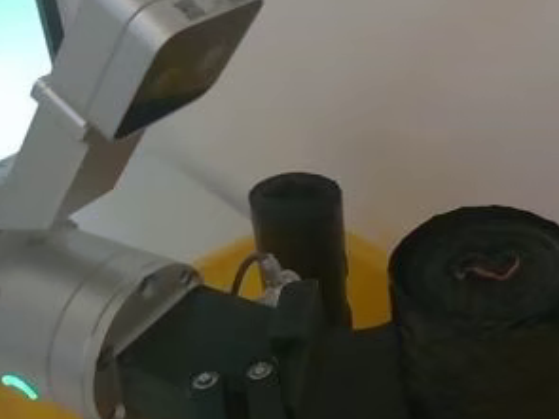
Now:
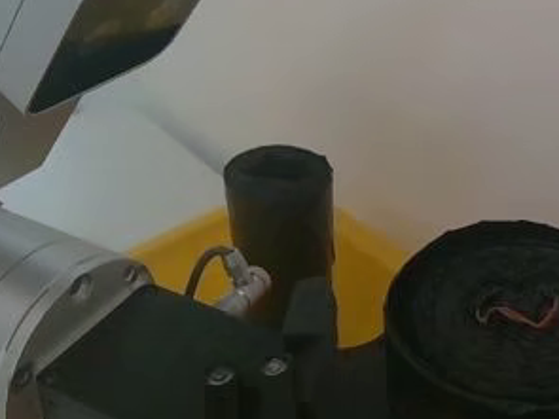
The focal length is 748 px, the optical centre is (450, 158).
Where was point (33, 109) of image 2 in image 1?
[117, 136]
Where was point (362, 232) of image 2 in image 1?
[372, 250]
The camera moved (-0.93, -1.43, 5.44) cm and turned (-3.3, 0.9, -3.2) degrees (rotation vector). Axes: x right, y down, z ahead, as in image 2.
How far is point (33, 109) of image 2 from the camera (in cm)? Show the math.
Match in image 1: (117, 136)
Lens distortion: small
With the camera's turn undone = (117, 136) rotated by (3.3, -0.9, 3.2) degrees = (104, 73)
Shift in x = 104 - 33 = 71 px
Pixels from centre = 104 - 450 = -346 px
Depth = (focal length * move right - pixels from centre * move ahead) / shift = (748 * (-0.93) - (-346) * 5.44) / 71 = (-695.64 - (-1882.24)) / 71 = 1186.6 / 71 = 16.7 cm
